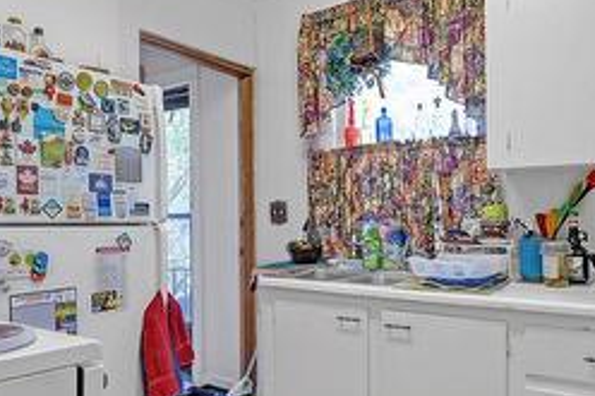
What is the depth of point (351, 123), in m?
2.93
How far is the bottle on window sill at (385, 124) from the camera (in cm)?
280.8
